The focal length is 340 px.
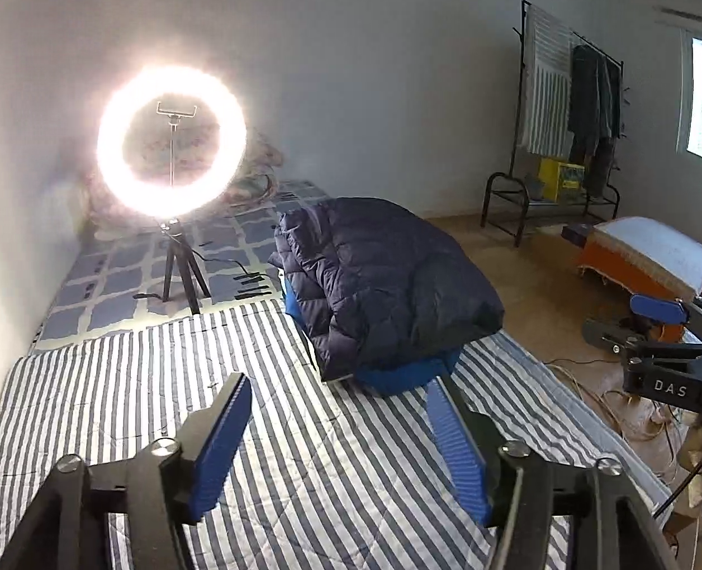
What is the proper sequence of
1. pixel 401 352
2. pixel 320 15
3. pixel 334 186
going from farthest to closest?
pixel 334 186 > pixel 320 15 > pixel 401 352

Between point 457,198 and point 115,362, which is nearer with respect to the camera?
point 115,362

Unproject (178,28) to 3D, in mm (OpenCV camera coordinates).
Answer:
(-720, -1112, 1025)

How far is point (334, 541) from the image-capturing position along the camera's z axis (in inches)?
11.74

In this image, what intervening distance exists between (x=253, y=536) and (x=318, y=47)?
5.708 ft

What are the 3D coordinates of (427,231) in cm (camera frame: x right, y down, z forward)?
(13.5, -9.4, 58.9)

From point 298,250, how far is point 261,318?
0.609 feet

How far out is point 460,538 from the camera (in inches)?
11.63

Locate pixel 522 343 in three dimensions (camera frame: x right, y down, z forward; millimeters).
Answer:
(613, 203, 1102)

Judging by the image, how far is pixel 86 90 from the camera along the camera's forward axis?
83.0cm

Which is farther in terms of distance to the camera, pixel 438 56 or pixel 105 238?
pixel 438 56

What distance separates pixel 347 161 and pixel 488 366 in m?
1.424

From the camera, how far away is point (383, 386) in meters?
0.468

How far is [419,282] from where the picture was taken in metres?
0.485

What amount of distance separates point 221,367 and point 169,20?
1465mm

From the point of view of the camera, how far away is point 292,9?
1181 millimetres

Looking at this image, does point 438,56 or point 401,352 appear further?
point 438,56

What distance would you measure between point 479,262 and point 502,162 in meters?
0.892

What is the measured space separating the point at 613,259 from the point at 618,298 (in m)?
0.244

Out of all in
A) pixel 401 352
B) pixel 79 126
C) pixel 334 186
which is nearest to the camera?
pixel 401 352

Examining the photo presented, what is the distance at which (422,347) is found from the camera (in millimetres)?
449

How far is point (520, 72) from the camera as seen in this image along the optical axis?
5.196ft

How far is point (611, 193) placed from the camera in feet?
7.255
